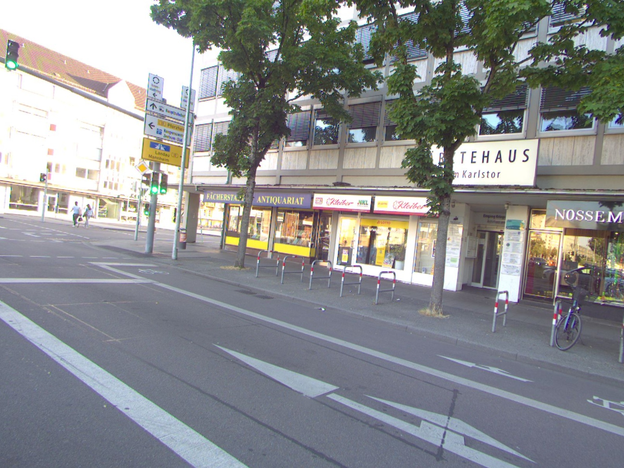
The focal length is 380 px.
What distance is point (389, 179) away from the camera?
14.7m

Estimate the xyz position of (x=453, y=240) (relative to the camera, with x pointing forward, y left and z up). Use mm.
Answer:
(12854, -4834, -217)

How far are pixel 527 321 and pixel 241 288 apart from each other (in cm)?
725

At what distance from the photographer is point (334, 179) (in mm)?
16448

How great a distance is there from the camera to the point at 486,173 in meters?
10.7

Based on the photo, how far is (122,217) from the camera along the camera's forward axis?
58462 mm

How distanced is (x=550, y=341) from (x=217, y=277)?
8.57 meters

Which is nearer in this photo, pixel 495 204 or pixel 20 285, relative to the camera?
pixel 20 285

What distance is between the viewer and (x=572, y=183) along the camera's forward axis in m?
10.9

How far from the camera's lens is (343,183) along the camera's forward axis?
14.1 metres

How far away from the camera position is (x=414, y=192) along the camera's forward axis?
1204 cm

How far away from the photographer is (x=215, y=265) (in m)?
14.3

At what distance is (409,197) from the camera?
12405 millimetres

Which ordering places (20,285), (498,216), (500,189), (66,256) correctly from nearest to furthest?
(20,285) → (500,189) → (66,256) → (498,216)

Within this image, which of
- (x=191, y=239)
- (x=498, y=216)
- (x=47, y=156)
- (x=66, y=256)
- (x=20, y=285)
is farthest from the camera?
(x=47, y=156)

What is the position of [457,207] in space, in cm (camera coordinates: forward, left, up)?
(1287, -497, 87)

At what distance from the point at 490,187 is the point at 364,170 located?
18.9ft

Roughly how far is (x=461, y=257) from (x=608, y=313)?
14.2 ft

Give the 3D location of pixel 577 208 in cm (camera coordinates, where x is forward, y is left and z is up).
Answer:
(937, -674, 63)

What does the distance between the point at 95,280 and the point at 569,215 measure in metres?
11.5

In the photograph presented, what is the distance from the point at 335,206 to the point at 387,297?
4.74 m

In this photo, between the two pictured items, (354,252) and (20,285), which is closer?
(20,285)

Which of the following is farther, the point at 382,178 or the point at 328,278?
the point at 382,178
